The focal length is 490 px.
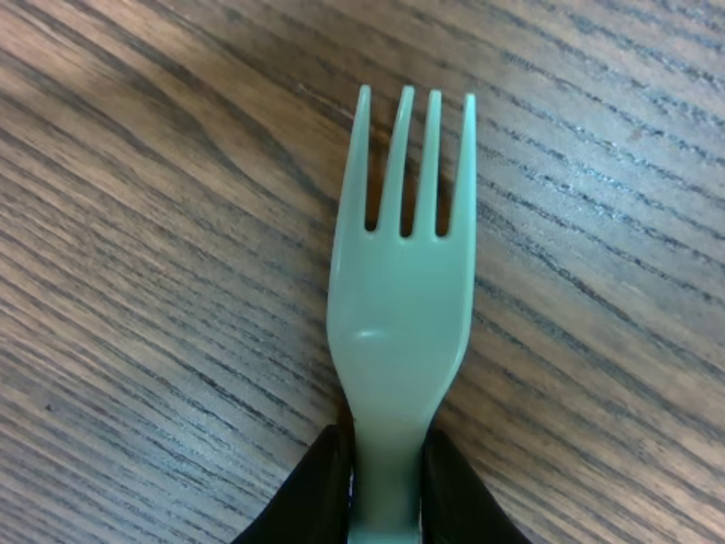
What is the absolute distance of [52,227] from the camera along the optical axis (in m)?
0.096

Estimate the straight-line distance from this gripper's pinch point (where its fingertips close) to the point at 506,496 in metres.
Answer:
0.027

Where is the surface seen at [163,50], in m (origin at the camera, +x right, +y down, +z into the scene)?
(-0.035, -0.039, 0.089)

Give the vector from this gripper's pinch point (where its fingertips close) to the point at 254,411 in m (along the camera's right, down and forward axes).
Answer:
(-0.026, -0.006, 0.003)

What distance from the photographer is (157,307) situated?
0.317ft

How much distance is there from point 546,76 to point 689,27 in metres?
0.025

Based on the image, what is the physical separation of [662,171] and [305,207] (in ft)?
0.211

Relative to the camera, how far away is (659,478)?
0.093 meters

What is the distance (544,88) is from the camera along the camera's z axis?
0.084 meters

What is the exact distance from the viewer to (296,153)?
0.293 ft

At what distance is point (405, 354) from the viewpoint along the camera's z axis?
88 mm

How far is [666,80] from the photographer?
8.2 cm

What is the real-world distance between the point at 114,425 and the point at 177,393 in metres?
0.016

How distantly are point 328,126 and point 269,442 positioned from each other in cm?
6.2

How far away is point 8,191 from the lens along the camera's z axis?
0.313 feet

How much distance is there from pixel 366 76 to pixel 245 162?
27 millimetres

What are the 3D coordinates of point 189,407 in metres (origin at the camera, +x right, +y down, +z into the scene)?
(-0.034, 0.027, 0.099)

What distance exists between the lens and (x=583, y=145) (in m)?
0.085

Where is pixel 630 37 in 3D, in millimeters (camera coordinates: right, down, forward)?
(46, -40, 81)

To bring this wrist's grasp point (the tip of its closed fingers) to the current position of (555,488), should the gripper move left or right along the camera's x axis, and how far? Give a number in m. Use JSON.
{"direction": "right", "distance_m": 0.034}

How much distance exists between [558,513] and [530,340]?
3.7cm
